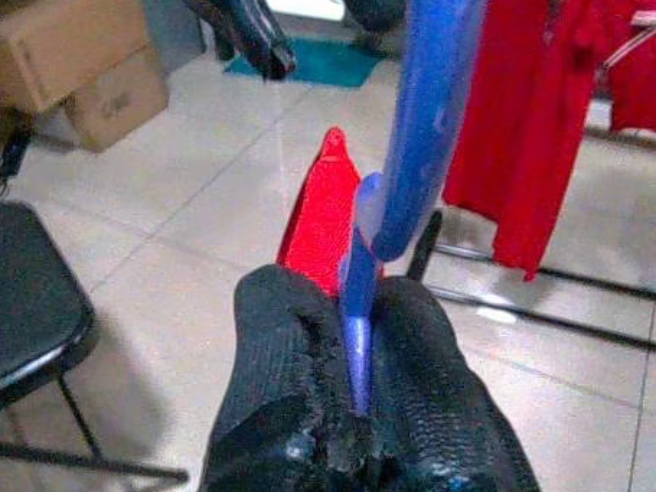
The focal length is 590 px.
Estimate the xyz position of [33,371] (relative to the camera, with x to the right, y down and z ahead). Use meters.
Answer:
(-0.375, 0.160, 0.711)

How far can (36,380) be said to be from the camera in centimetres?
72.2

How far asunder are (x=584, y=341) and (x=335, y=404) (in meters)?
1.145

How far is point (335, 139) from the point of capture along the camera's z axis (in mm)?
159

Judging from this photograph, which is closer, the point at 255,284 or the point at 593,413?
the point at 255,284

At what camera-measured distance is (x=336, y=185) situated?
14.1 centimetres

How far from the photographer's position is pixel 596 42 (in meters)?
0.757

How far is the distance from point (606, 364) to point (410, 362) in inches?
43.80

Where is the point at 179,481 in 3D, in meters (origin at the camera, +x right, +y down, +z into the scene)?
(-0.248, 0.392, 0.937)

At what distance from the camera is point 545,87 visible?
2.745 feet

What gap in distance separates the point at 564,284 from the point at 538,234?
0.991 feet

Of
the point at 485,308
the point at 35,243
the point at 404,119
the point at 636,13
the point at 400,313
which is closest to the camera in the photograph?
the point at 404,119

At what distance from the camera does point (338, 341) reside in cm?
7.3

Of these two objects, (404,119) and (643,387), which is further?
(643,387)

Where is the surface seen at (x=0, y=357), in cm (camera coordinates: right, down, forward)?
(-42.2, 14.3, 71.8)

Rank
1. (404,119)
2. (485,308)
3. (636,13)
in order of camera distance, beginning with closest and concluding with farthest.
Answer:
1. (404,119)
2. (636,13)
3. (485,308)

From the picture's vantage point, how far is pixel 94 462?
79.0cm

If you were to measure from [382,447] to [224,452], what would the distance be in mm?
17

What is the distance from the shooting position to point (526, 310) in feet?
3.753

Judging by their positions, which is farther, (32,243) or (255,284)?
(32,243)

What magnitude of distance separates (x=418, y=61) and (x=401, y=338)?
0.116 feet

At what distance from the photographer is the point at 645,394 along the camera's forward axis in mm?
1000

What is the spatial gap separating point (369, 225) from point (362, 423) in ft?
0.073
